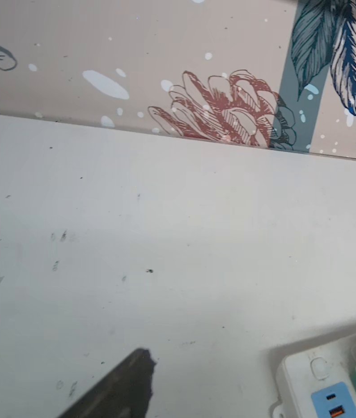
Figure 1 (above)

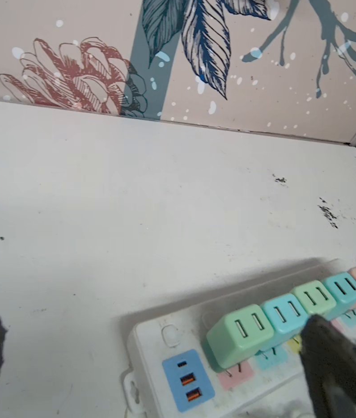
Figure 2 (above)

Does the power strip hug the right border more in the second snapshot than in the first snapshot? no
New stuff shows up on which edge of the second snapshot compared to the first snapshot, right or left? right
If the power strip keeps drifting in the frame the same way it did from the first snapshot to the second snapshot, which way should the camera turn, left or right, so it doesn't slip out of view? left
